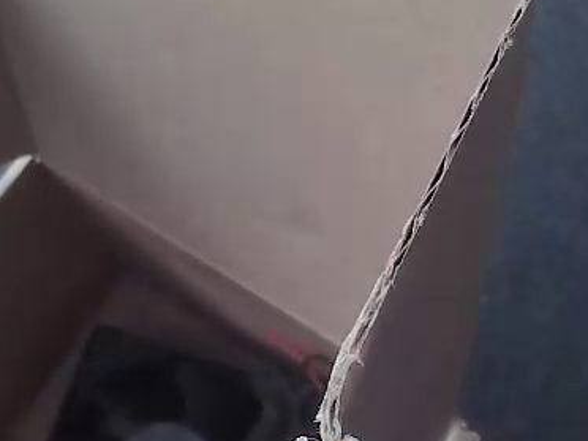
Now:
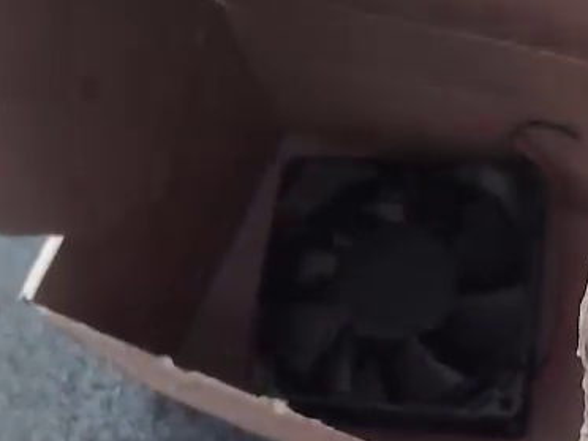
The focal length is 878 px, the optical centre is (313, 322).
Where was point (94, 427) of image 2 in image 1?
out of view
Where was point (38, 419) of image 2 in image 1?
out of view
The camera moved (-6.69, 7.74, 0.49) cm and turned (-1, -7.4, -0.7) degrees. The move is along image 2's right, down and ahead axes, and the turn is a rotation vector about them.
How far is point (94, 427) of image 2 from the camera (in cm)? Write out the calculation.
Match in image 1: out of view, so can't triangulate
Depth by eye ~ 33.6 cm
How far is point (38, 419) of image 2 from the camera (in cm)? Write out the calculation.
Match in image 1: out of view, so can't triangulate
Depth by eye ~ 34.5 cm
